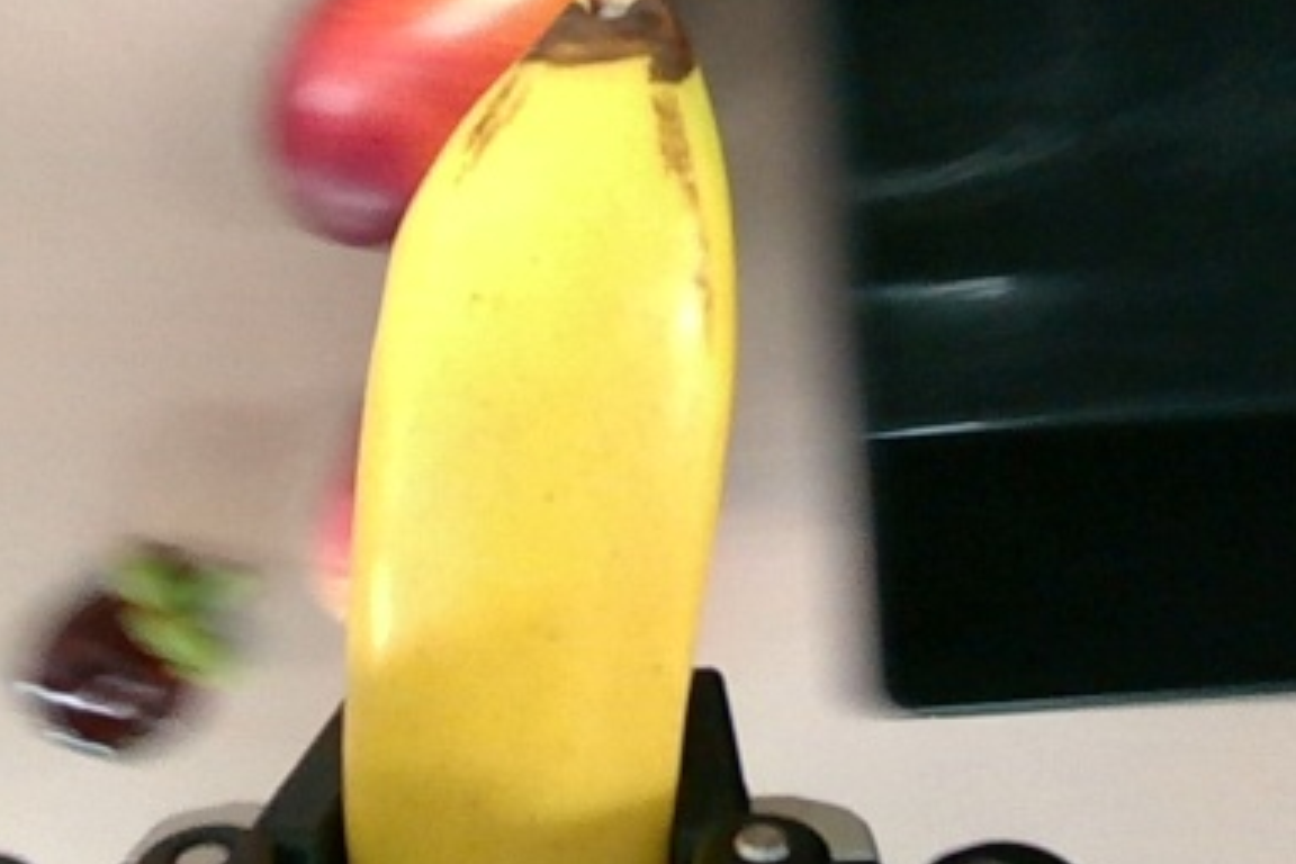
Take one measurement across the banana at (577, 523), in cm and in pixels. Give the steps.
Physical size ≈ 3.3 cm
Opposite edges: (357, 499), (709, 538)
Size in the image = √((709 − 357)² + (538 − 499)²) = 354 px
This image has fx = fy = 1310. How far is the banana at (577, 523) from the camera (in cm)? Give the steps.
Distance = focal length × physical size ÷ size in the image = 1310 × 3.3 ÷ 354 = 12.2 cm
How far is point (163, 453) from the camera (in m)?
0.430
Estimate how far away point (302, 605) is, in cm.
46.3
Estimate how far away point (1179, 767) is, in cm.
48.6
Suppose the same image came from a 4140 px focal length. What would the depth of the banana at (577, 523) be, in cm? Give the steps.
Distance = focal length × physical size ÷ size in the image = 4140 × 3.3 ÷ 354 = 38.6 cm
